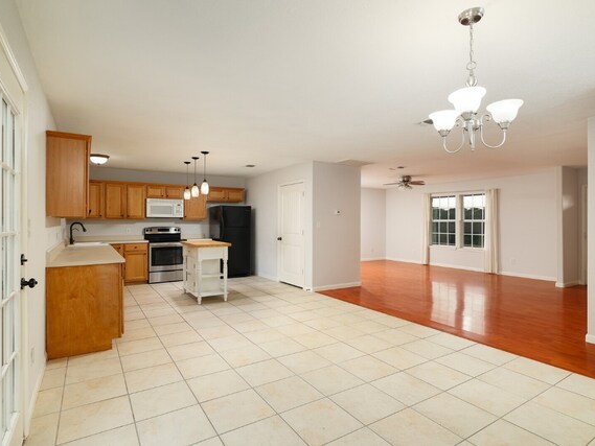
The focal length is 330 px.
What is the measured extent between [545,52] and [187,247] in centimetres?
512

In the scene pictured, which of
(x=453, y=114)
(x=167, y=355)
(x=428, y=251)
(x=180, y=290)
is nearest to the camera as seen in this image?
(x=453, y=114)

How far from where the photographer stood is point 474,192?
8.63 meters

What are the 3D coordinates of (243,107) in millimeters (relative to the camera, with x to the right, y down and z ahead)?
(-533, -1144, 3276)

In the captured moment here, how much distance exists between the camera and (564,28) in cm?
189

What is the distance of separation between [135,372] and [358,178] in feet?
16.5

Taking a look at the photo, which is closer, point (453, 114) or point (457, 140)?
point (453, 114)

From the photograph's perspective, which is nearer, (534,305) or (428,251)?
(534,305)

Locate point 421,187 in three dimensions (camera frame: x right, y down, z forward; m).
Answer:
(3.73, -1.06, 9.85)

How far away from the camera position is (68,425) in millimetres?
2106

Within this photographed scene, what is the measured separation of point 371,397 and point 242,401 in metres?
0.94

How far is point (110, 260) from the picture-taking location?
3.36m

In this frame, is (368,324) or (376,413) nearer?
(376,413)

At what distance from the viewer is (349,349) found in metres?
3.33

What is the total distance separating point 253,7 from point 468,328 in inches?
158

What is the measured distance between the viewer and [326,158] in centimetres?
575

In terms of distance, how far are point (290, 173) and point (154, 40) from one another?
4589 millimetres

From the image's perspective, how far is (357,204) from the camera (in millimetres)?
6499

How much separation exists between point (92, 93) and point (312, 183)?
145 inches

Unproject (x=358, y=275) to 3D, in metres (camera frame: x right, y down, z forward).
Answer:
(1.21, 1.04, 6.56)

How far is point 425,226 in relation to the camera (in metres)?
9.63

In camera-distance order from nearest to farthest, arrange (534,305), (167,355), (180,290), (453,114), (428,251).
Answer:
(453,114), (167,355), (534,305), (180,290), (428,251)

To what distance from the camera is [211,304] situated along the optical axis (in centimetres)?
514
